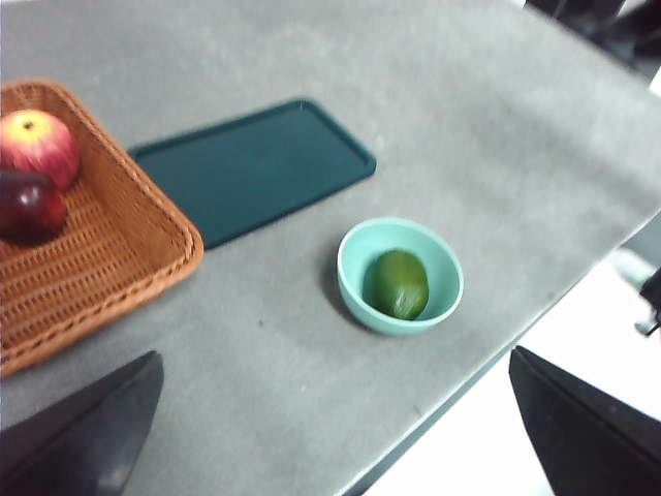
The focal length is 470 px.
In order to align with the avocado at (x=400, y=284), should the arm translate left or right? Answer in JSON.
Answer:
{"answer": "right"}
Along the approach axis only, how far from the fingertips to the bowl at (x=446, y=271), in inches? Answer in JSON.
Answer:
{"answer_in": 12.5}
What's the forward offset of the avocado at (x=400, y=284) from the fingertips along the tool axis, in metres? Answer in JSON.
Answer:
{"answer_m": 0.291}
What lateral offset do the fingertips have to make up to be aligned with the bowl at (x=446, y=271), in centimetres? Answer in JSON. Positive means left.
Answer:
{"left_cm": -10.6}
